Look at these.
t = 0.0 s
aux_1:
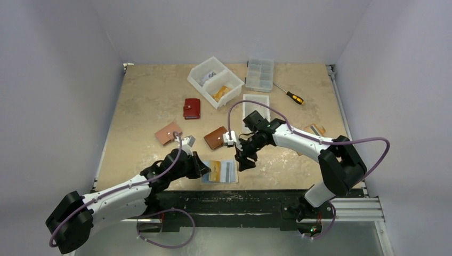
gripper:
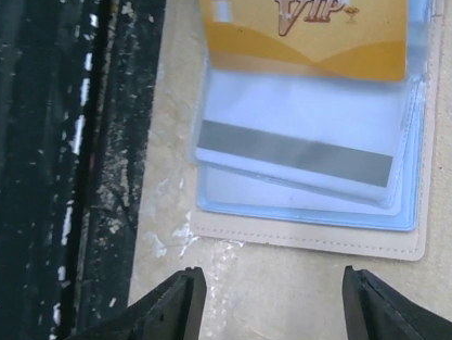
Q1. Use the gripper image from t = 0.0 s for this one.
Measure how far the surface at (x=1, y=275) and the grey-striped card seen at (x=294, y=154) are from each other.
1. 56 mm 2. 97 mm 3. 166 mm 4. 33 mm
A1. 3.

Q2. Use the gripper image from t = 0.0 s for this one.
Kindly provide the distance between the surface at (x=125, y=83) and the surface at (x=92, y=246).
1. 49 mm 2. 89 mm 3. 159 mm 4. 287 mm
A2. 2.

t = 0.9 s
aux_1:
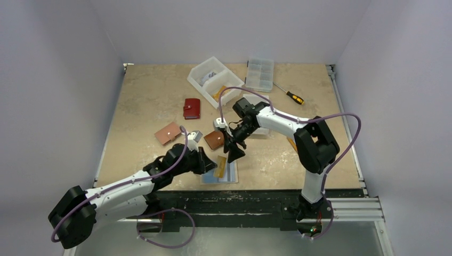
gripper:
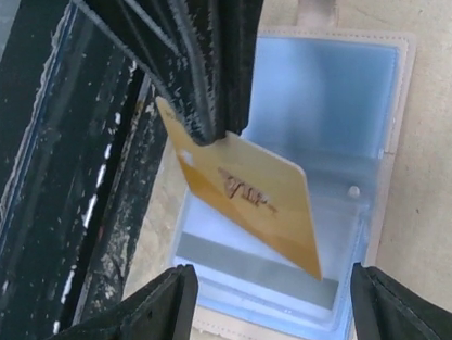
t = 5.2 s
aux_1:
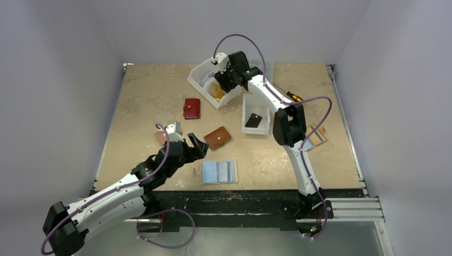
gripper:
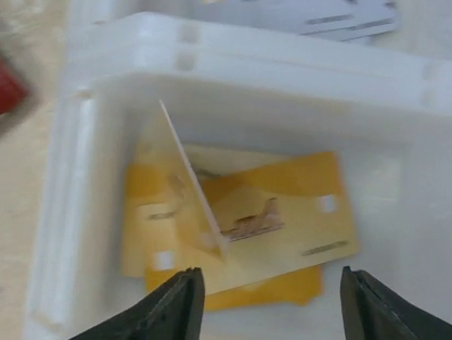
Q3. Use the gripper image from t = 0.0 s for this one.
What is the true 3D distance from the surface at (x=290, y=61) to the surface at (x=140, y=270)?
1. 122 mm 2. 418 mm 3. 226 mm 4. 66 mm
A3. 1.

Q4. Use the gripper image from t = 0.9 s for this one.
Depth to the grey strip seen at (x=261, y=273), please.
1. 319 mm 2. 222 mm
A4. 2.

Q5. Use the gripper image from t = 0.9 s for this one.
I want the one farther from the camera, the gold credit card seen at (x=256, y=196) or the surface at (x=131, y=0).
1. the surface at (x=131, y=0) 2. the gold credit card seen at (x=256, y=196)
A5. 2.

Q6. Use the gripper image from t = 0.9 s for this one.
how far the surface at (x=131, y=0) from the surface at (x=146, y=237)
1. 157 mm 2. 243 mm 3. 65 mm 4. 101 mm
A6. 1.

